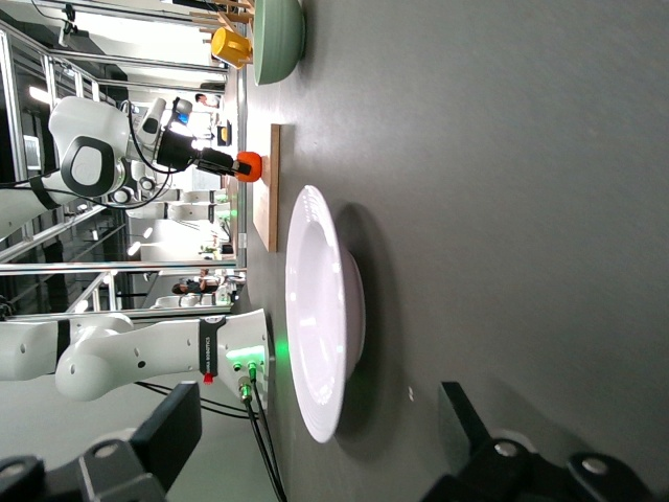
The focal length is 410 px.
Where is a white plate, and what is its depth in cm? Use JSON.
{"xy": [324, 287], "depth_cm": 39.5}
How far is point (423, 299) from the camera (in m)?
0.233
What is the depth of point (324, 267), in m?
0.392
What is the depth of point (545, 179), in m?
0.146
